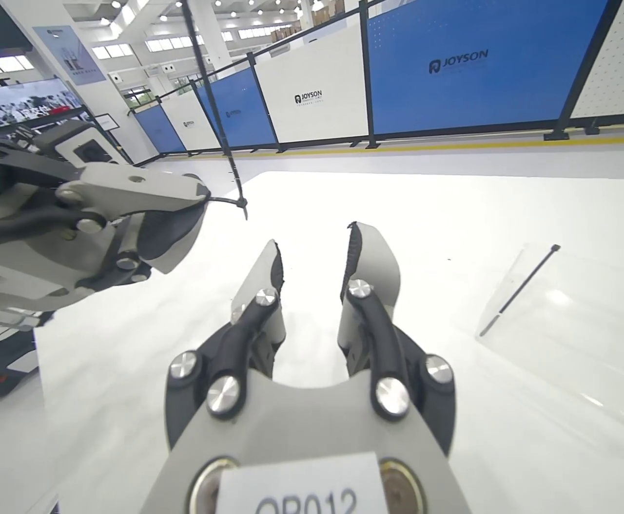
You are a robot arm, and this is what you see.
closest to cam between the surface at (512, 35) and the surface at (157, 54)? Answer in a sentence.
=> The closer one is the surface at (512, 35).
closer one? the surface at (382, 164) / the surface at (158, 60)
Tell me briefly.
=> the surface at (382, 164)
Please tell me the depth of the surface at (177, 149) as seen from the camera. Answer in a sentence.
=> I'd say 4.05 meters.
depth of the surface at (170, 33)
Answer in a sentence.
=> It's roughly 4.57 meters from the lens.
